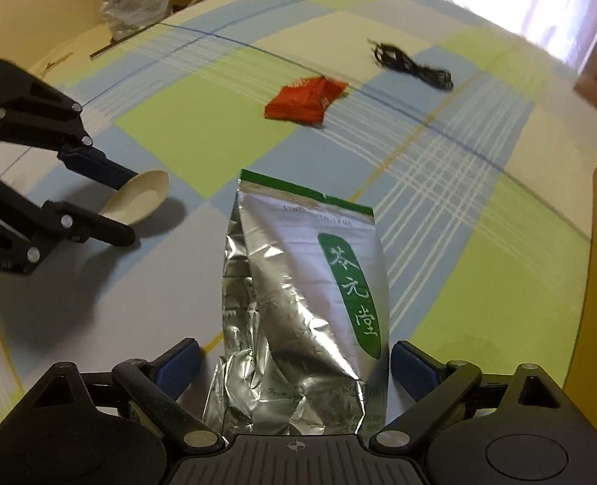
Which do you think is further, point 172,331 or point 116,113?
point 116,113

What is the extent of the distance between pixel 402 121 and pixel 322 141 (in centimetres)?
7.4

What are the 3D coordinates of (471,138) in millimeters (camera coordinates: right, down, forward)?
(145, -90, 242)

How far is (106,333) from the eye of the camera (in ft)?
0.507

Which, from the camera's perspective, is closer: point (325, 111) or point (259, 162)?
point (259, 162)

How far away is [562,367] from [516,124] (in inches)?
9.14

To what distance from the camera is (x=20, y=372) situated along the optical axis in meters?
0.136

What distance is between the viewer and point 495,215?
0.201 metres

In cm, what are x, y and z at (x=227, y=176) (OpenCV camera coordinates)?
(-4.7, -4.4, 21.3)

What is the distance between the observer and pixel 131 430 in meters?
0.050

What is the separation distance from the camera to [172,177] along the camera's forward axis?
0.213m

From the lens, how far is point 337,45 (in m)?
0.317

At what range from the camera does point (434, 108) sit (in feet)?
0.854

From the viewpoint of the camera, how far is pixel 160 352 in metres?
0.151

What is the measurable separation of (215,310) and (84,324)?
81 mm

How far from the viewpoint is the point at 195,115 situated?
0.250m

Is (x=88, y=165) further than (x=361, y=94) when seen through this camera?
No

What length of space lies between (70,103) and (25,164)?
0.139m

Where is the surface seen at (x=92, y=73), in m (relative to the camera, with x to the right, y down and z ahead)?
(-0.252, -0.216, 0.312)

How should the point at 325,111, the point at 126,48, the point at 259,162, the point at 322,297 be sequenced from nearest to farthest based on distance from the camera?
the point at 322,297, the point at 259,162, the point at 325,111, the point at 126,48

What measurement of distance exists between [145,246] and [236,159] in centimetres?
8.5

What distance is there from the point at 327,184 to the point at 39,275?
0.205 meters

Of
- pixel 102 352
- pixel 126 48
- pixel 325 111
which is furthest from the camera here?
pixel 126 48
